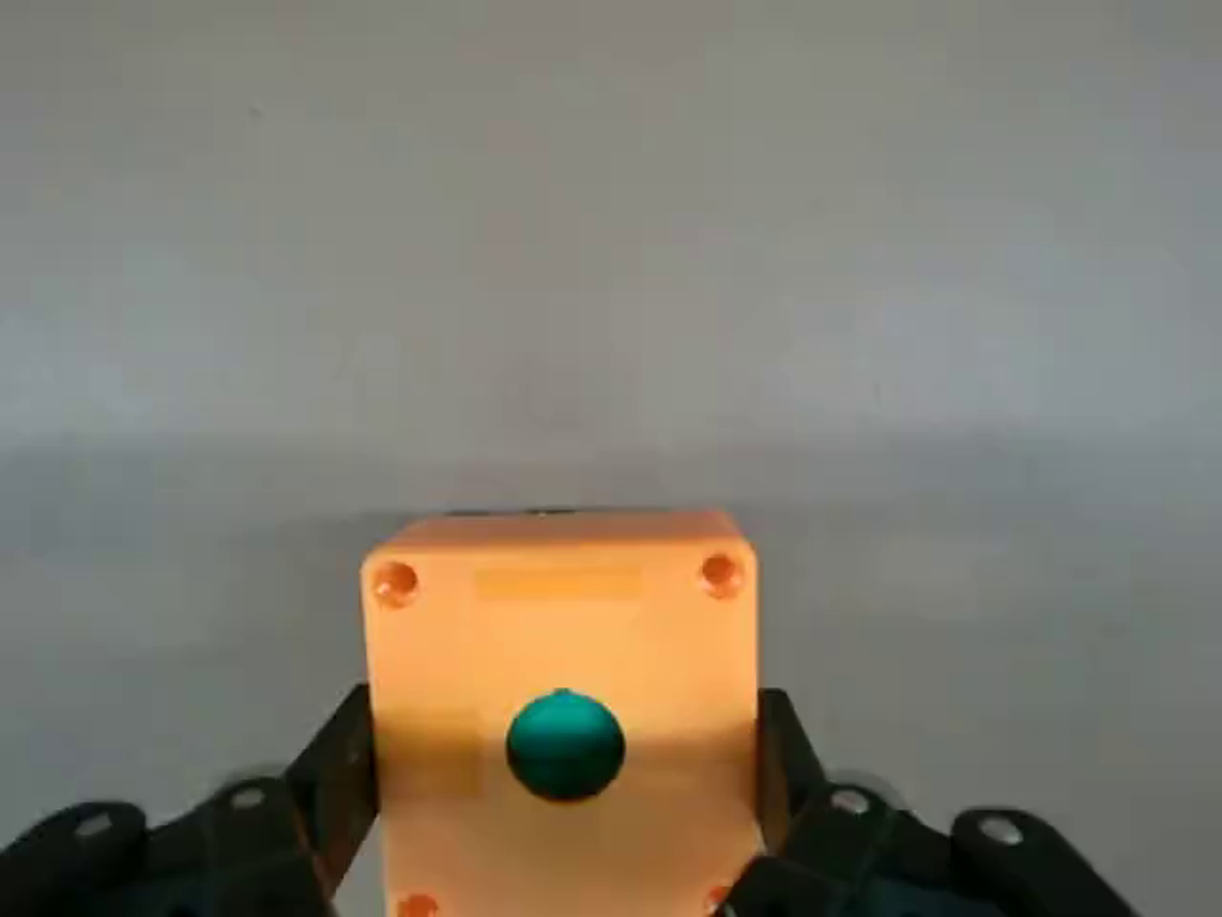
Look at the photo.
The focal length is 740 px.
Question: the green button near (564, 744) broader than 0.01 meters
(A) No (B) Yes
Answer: B

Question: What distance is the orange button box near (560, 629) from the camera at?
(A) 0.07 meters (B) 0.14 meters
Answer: B

